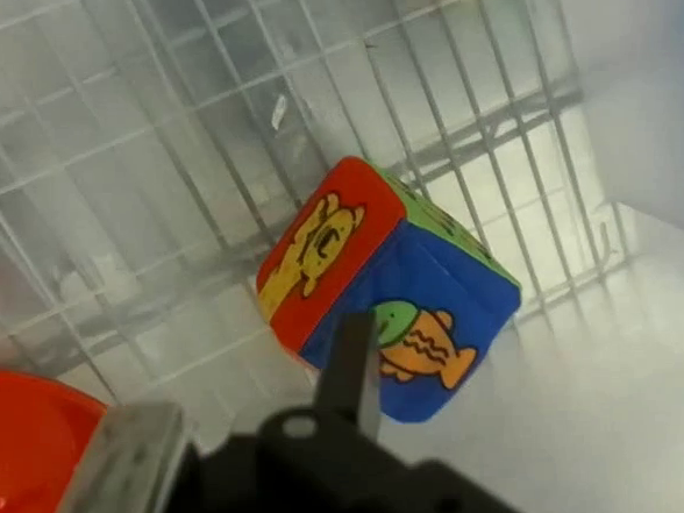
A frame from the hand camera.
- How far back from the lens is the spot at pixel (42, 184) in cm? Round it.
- 38 centimetres
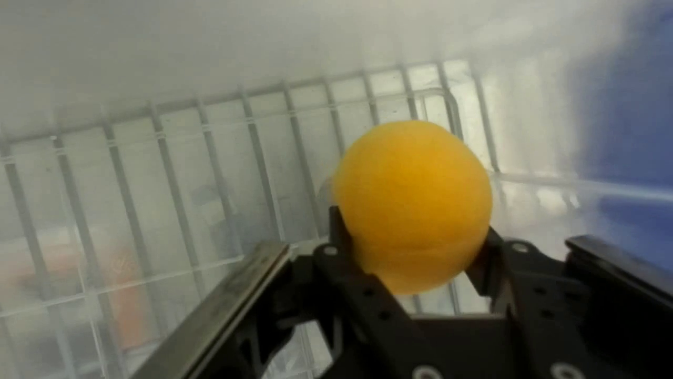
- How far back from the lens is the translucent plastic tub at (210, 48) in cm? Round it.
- 14 centimetres
